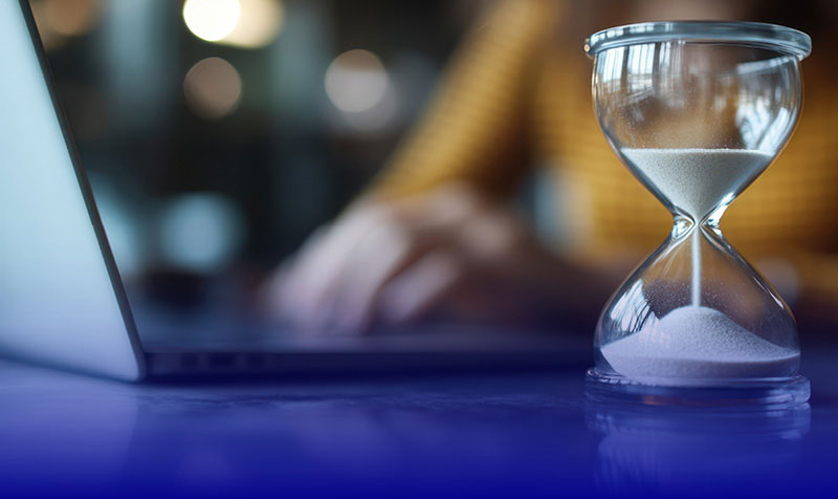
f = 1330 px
> What's the physical length of the hourglass base rim near (x=700, y=393) in mm? Tell me briefly.
Around 80 mm, longest side.
> What is the true length of the hourglass top rim near (x=702, y=36), not its size in pixels in mm? Tell me briefly.
84 mm end to end.
> Along whichever side is longest, how long is the hourglass in mm? Tell me briefly.
It's 143 mm long.
> Depth reading at the hourglass in mm? Tell me briefly.
Approximately 509 mm.
